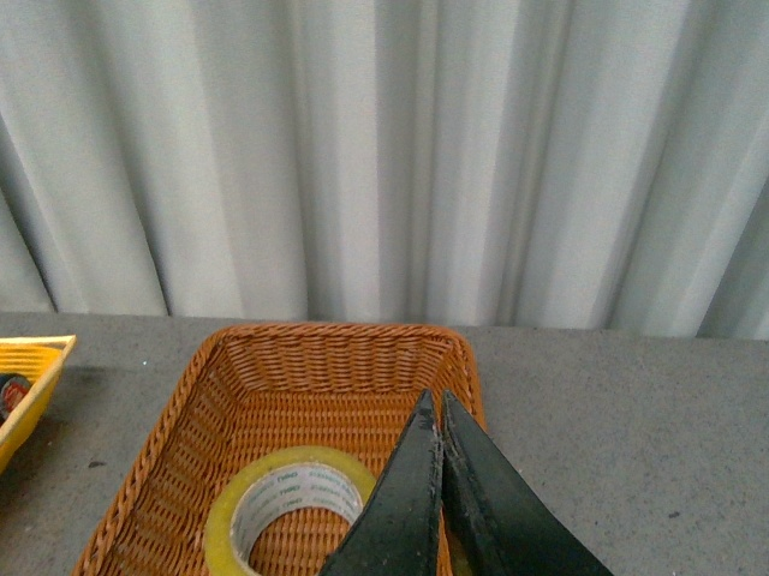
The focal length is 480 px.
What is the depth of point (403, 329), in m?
0.45
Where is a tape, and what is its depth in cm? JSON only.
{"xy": [303, 477], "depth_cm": 33.1}
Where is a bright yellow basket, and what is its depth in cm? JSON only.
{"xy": [39, 359], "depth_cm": 44.3}
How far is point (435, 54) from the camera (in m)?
0.45
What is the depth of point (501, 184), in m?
0.48
